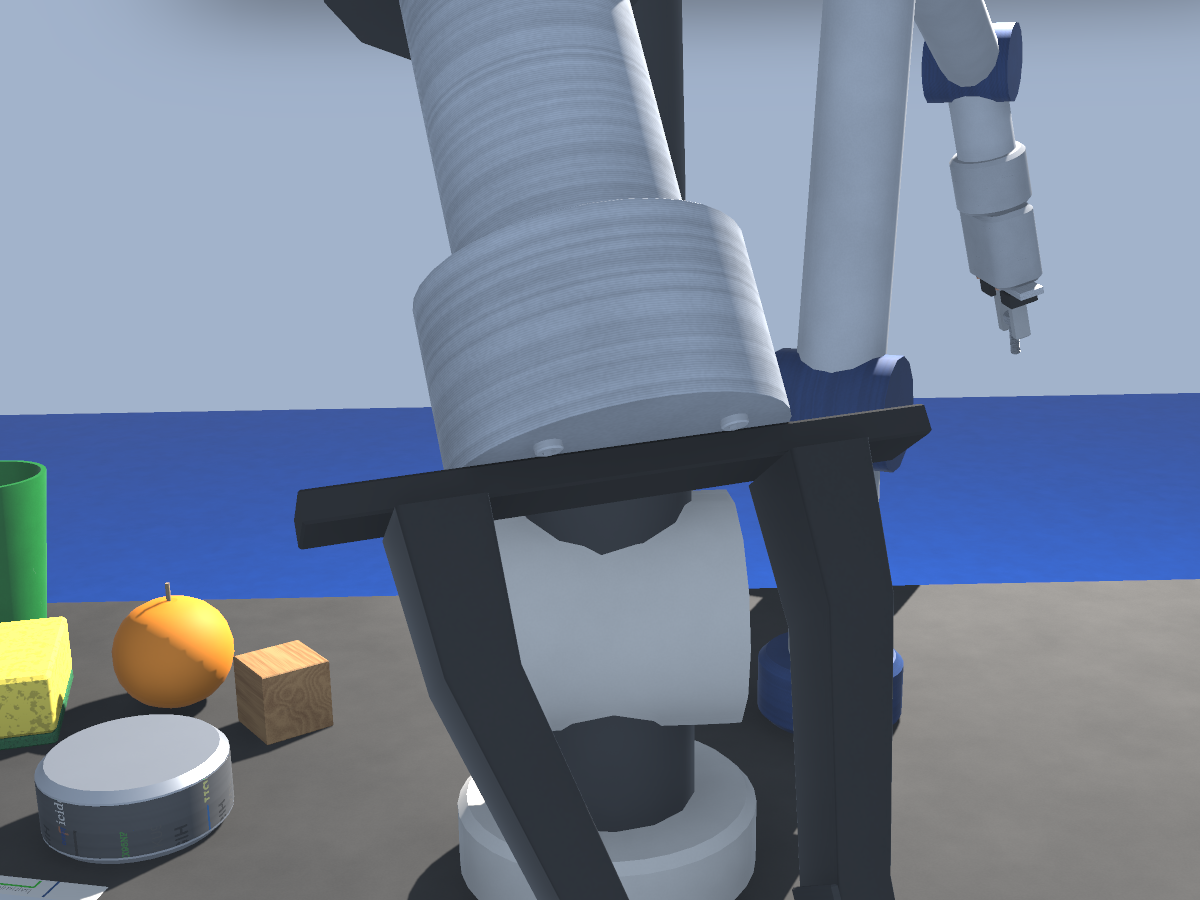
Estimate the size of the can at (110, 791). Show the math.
Physical size ≈ 8.3 cm
Edge pixels: (37, 801), (232, 776)
Size in pixels = √((232 - 37)² + (801 - 776)²) = 197 px
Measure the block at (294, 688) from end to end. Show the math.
Physical size ≈ 5.2 cm
Edge pixels: (237, 704), (329, 680)
Size in pixels = √((329 - 237)² + (704 - 680)²) = 95 px
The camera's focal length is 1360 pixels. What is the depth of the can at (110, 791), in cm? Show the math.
Distance from the camera = focal length × physical size / size in pixels = 1360 × 8.3 / 197 = 57.3 cm
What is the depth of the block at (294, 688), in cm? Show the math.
Distance from the camera = focal length × physical size / size in pixels = 1360 × 5.2 / 95 = 74.4 cm
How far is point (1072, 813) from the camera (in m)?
0.623
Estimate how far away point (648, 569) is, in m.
0.520
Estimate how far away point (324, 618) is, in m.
0.878
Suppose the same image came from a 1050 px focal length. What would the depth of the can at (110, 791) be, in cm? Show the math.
Distance from the camera = focal length × physical size / size in pixels = 1050 × 8.3 / 197 = 44.2 cm
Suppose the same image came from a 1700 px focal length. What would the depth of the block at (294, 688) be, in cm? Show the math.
Distance from the camera = focal length × physical size / size in pixels = 1700 × 5.2 / 95 = 93.1 cm
